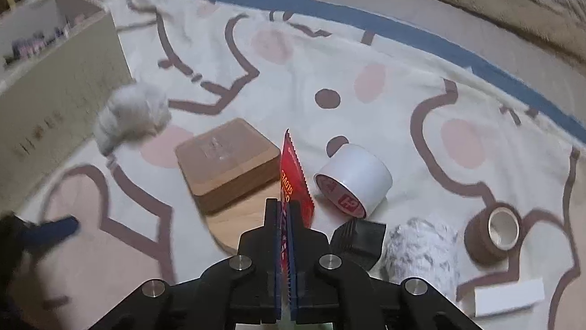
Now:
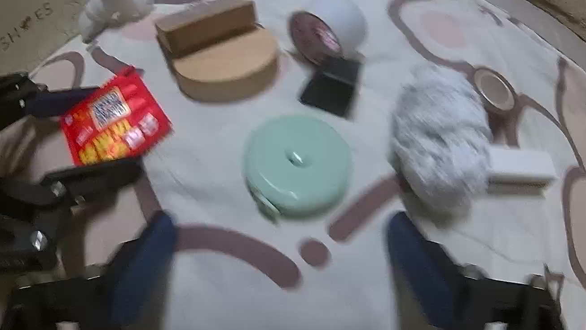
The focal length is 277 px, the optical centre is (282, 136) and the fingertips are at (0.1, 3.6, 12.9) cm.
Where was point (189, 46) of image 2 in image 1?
[219, 207]
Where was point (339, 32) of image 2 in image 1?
[363, 199]
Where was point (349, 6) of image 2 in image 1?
[372, 161]
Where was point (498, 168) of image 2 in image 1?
[488, 310]
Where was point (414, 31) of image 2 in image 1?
[434, 152]
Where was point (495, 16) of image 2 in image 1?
[514, 113]
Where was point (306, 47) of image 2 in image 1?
[331, 191]
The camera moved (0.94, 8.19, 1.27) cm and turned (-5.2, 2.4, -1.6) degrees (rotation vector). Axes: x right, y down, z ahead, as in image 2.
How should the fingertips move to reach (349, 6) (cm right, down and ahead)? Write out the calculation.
In image 1: (372, 161)
Lens distortion: too large to triangulate
Depth ≈ 14.9 cm
Right of the camera ≈ 4.0 cm
Down from the camera ≈ -7.8 cm
From the fingertips = (right, down, depth) - fingertips = (4.0, -7.8, 14.9) - (0.1, 3.6, 12.9) = (3.9, -11.4, 2.0) cm
Would closing now pinch that exact spot? no
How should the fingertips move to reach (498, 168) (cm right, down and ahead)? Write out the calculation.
In image 1: (488, 310)
Lens distortion: too large to triangulate
Depth ≈ 11.0 cm
Right of the camera ≈ 11.1 cm
Down from the camera ≈ 1.6 cm
From the fingertips = (right, down, depth) - fingertips = (11.1, 1.6, 11.0) - (0.1, 3.6, 12.9) = (11.0, -2.0, -1.9) cm
Would closing now pinch that exact spot? no
